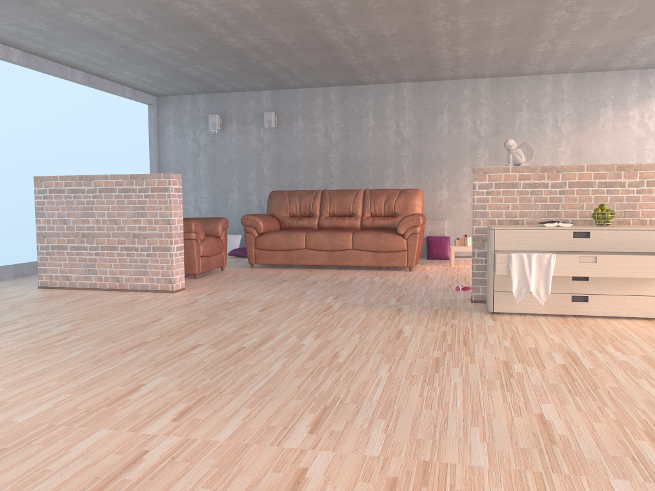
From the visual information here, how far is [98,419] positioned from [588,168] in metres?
3.67

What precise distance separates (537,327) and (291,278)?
9.64 ft

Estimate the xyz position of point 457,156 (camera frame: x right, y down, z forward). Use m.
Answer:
(1.81, -1.25, 7.92)

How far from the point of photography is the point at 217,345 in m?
3.17

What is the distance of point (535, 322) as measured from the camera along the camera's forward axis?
3705 millimetres

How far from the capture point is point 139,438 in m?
1.92

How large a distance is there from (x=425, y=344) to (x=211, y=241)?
3629mm

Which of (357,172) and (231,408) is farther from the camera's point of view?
(357,172)

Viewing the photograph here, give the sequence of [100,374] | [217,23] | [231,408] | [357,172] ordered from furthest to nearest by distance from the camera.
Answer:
[357,172] → [217,23] → [100,374] → [231,408]

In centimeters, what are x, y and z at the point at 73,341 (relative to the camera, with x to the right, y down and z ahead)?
(-148, 56, 330)

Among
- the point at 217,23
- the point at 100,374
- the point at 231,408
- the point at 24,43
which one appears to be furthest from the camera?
the point at 24,43

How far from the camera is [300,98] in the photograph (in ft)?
27.5

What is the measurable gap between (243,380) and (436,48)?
4883 mm

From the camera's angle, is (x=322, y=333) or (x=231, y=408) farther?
(x=322, y=333)

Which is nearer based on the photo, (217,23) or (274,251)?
(217,23)

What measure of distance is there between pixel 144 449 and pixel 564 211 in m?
3.49

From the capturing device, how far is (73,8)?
4.87 metres

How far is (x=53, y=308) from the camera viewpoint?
433cm

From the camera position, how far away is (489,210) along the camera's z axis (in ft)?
14.3

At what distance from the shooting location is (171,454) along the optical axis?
1.80 metres

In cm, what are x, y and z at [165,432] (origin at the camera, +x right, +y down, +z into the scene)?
(-56, 65, 197)

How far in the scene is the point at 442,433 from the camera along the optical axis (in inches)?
76.5

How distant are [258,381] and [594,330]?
2.15 meters
